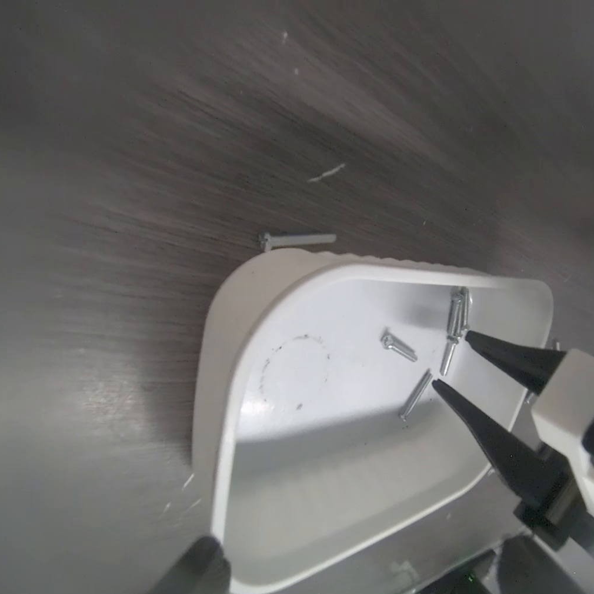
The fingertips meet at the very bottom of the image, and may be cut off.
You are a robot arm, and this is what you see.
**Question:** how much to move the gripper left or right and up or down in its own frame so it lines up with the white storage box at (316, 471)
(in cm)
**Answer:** 2.3 cm left and 10.7 cm down

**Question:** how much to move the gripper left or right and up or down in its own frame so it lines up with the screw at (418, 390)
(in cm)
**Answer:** 5.5 cm right and 8.7 cm down

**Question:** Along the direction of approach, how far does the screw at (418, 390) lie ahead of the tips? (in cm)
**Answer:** 20.7 cm

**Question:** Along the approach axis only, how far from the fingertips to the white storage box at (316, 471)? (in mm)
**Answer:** 142 mm

